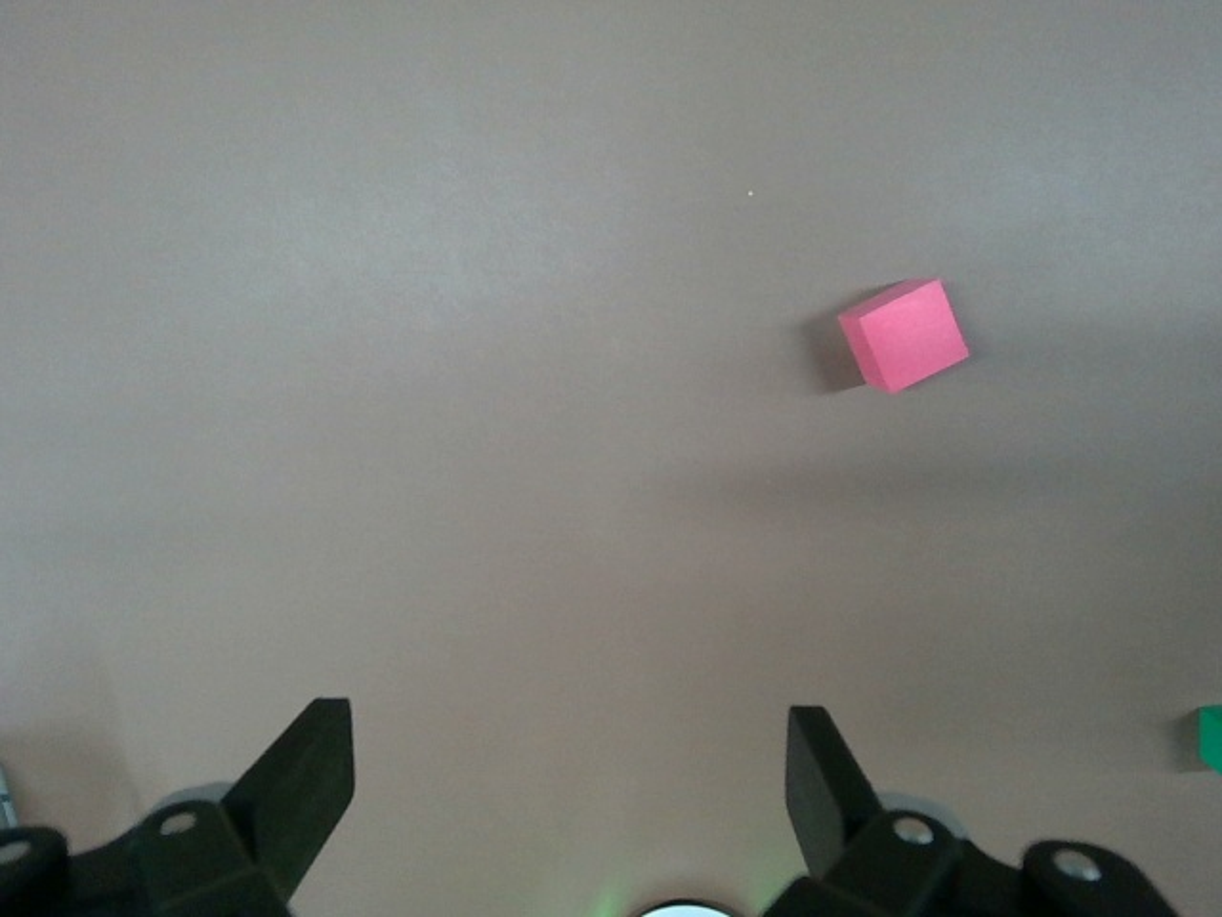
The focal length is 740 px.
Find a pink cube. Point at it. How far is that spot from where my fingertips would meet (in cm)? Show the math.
Where the fingertips would meet: at (570, 746), depth ≈ 16.4 cm
Pink cube: at (905, 339), depth ≈ 51.0 cm
Forward = object depth - fingertip depth = 51.0 - 16.4 = 34.6 cm
Right of the fingertips ≈ 21.0 cm
Down from the fingertips ≈ -15.0 cm
Total distance = √(forward² + right² + down²) = √(34.6² + 21.0² + (-15.0)²) = 43.2 cm
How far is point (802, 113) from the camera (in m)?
0.534
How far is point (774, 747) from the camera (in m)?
0.655
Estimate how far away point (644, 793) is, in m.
0.672
